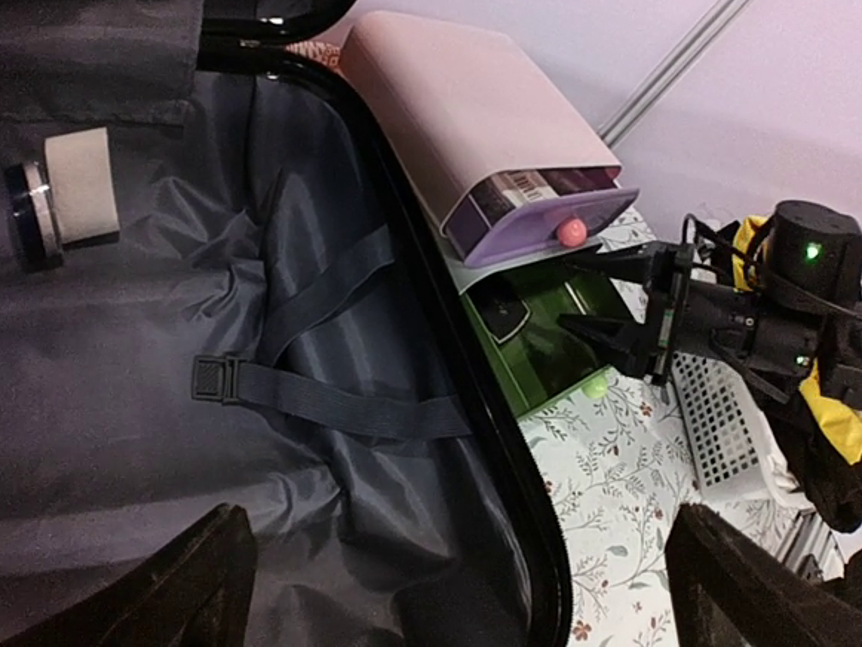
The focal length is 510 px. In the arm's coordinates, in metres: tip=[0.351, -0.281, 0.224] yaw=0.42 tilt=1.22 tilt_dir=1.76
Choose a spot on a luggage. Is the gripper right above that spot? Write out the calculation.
Luggage: pixel (264, 350)
Spot straight below the gripper: (265, 589)
Offset right in the picture ≈ -0.027 m
Offset up in the picture ≈ 0.133 m
Picture right, in the arm's axes = (cos(yaw), sin(yaw)) = (cos(0.42), sin(0.42)) = (0.913, 0.408)
Picture up, in the arm's axes = (-sin(yaw), cos(yaw)) = (-0.408, 0.913)
Move = offset right * picture right + offset up * picture up = -0.027 * (0.913, 0.408) + 0.133 * (-0.408, 0.913) = (-0.079, 0.110) m
Target = tip + move = (0.351, -0.281) + (-0.079, 0.110) = (0.272, -0.171) m
Distance to move = sqrt((-0.079)^2 + 0.110^2) = 0.135 m
Lined up (within 0.02 m)? 0.135 >= 0.02, so no
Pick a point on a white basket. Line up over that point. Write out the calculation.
White basket: pixel (736, 453)
Spot straight below the gripper: (265, 589)
Offset right in the picture ≈ 0.405 m
Offset up in the picture ≈ 0.130 m
Picture right, in the arm's axes = (cos(yaw), sin(yaw)) = (cos(0.42), sin(0.42)) = (0.913, 0.408)
Picture up, in the arm's axes = (-sin(yaw), cos(yaw)) = (-0.408, 0.913)
Move = offset right * picture right + offset up * picture up = 0.405 * (0.913, 0.408) + 0.130 * (-0.408, 0.913) = (0.317, 0.284) m
Target = tip + move = (0.351, -0.281) + (0.317, 0.284) = (0.668, 0.003) m
Distance to move = sqrt(0.317^2 + 0.284^2) = 0.426 m
Lined up before moving (within 0.02 m)? 0.426 >= 0.02, so no
